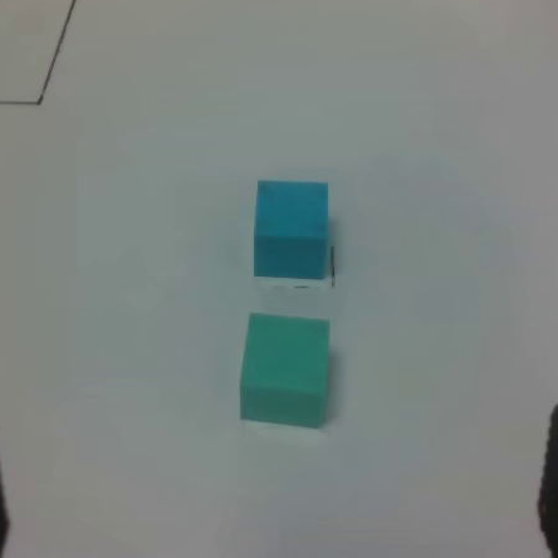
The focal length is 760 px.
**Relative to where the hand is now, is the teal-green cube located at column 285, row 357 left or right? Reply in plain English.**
Aligning the TCP with the teal-green cube located at column 285, row 357 requires a shift to the right.

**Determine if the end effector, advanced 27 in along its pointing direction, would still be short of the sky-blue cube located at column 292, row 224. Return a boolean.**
False

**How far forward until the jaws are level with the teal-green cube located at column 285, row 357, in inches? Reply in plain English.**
Looking down the gripper's axis, the fingertips are behind the teal-green cube located at column 285, row 357 by 8.8 in.

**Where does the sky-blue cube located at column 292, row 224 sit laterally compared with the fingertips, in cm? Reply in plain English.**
With respect to the gripper tips, the lateral displacement of the sky-blue cube located at column 292, row 224 is 3.5 cm right.

